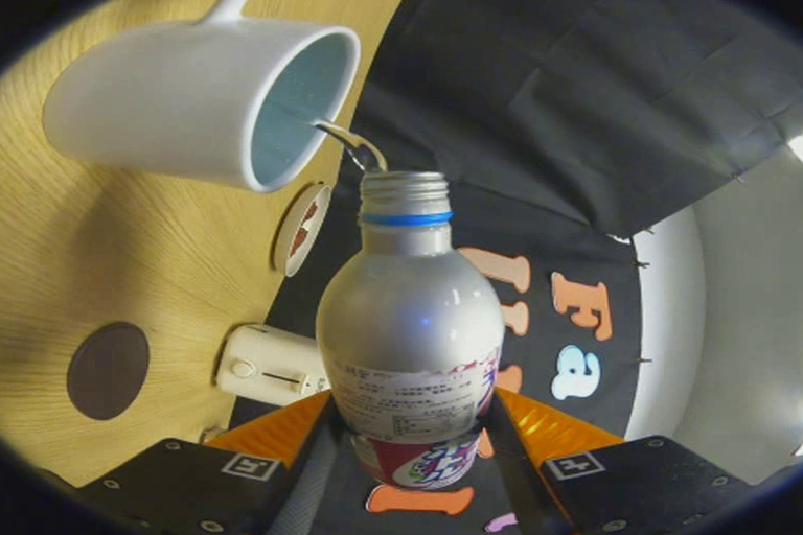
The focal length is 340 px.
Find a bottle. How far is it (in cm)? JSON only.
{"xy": [408, 311], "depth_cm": 9.3}
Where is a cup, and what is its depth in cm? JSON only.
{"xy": [193, 99], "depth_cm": 6.1}
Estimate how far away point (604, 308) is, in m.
1.07
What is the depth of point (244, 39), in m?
0.06
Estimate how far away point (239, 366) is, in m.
0.43
